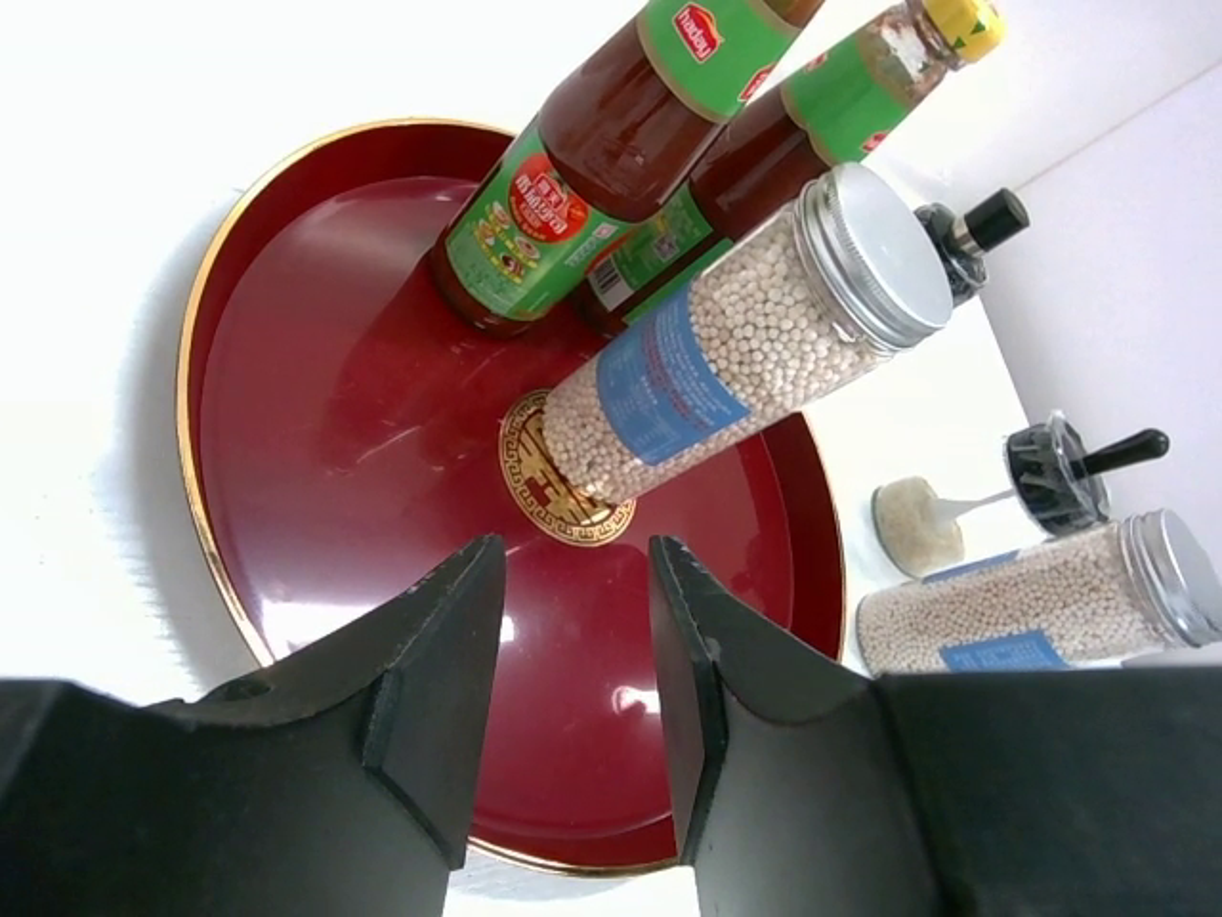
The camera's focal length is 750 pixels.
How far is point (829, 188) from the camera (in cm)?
20.6
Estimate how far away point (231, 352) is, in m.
0.238
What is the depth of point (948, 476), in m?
0.546
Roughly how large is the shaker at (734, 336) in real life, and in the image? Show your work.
Real size: about 15.4 cm
Endpoints: (544, 445), (922, 229)
Apparent size = sqrt((922 - 544)^2 + (445 - 229)^2) = 435 px
